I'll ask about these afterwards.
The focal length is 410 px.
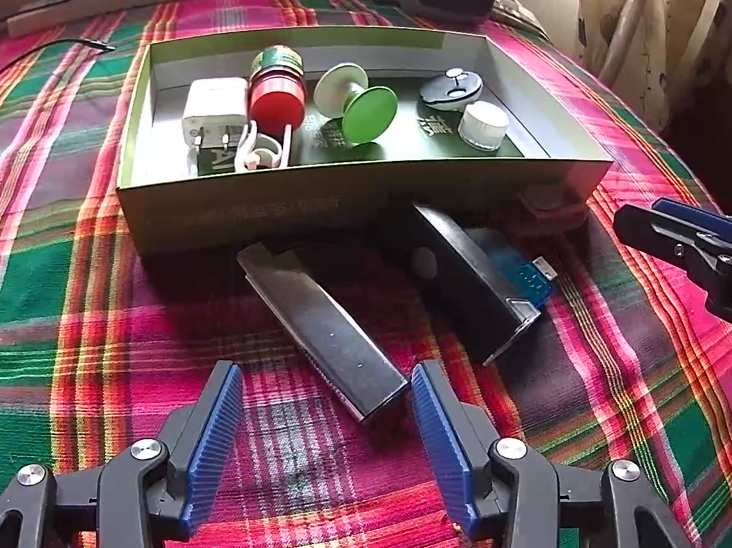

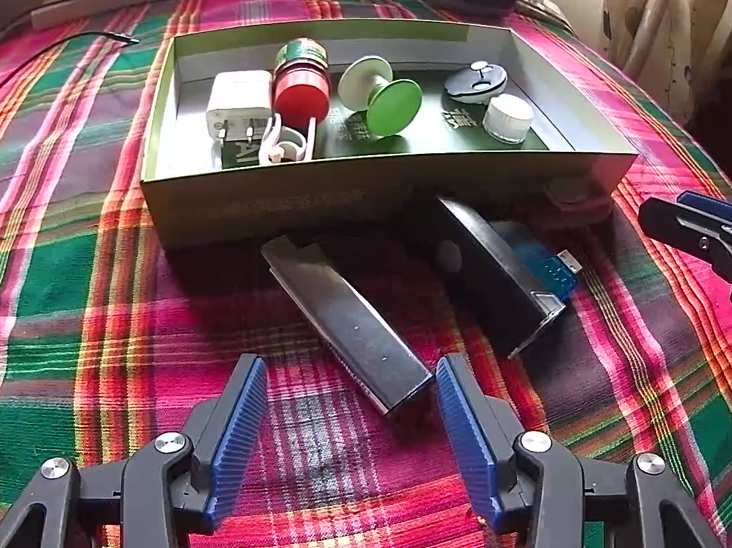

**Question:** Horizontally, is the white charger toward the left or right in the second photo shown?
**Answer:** Left

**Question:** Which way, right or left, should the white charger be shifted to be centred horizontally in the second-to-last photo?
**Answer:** Right

